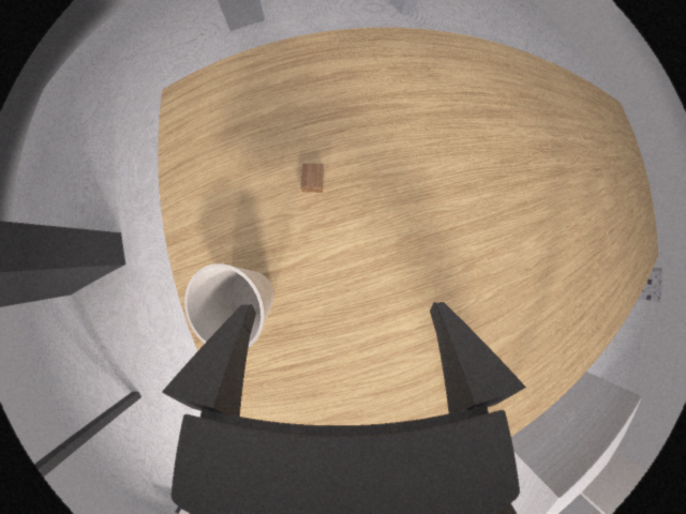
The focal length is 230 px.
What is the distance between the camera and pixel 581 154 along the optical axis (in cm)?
30.4

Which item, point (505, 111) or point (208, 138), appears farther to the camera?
point (505, 111)

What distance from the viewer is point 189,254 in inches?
10.39

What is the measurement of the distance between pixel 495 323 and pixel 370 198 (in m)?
0.27

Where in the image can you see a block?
(312,178)

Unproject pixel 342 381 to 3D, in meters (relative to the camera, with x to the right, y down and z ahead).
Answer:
(-0.001, 0.166, 0.277)

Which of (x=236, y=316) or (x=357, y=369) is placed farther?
(x=357, y=369)

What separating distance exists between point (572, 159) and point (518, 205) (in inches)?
10.85

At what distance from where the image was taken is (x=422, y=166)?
0.918 ft

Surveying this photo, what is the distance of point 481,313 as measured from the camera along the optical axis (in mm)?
287

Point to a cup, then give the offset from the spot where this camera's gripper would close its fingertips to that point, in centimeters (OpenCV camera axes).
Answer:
(224, 297), offset (-14.0, 1.8, 12.1)

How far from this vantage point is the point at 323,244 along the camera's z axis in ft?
0.90

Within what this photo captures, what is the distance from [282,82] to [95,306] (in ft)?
5.55

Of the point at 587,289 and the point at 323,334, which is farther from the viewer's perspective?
the point at 587,289

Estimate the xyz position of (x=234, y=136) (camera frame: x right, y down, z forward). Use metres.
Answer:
(-0.150, -0.166, 0.265)

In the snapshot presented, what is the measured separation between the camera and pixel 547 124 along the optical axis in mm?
296

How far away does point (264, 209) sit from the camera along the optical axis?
269 mm

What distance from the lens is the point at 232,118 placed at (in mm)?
264
